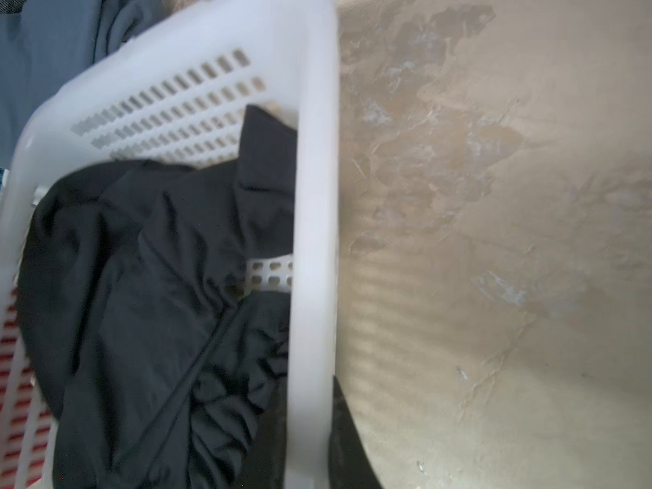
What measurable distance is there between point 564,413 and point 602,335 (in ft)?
0.13

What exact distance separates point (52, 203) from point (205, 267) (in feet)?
0.44

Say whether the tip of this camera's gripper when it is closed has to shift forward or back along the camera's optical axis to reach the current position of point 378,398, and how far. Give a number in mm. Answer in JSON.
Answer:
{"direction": "forward", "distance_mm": 74}

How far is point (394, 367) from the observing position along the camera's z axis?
0.17 metres

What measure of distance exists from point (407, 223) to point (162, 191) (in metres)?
0.16

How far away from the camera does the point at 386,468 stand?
0.16 metres

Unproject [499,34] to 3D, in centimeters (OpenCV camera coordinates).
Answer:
(10.7, -12.2, 17.8)

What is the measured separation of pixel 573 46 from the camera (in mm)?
162

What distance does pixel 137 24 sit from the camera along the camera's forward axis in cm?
29.2

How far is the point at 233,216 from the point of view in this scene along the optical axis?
15.6 centimetres

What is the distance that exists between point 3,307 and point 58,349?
0.178 ft

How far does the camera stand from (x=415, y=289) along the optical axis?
0.17 metres

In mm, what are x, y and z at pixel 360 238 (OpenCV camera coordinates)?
(22, -4, 189)

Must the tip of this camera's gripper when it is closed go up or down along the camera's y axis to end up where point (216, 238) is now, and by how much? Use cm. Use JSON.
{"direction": "up", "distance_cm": 5.3}

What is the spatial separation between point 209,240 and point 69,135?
14.0cm

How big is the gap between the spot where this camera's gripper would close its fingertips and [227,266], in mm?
89

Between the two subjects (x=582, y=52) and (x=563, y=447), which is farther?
(x=582, y=52)

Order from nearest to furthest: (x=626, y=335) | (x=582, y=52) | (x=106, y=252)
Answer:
(x=626, y=335) → (x=582, y=52) → (x=106, y=252)

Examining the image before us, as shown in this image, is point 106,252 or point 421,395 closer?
point 421,395

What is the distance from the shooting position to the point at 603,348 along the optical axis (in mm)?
137

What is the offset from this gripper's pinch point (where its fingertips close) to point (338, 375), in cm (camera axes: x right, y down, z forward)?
(1.6, 2.9, 8.5)

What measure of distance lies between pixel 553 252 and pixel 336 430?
0.14 m

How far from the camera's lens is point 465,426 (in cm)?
15.1

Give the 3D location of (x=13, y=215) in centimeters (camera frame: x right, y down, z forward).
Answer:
(-22.2, -1.9, 17.8)

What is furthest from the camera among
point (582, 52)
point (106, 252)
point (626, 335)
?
point (106, 252)

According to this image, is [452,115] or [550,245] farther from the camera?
[452,115]

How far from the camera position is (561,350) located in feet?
0.47
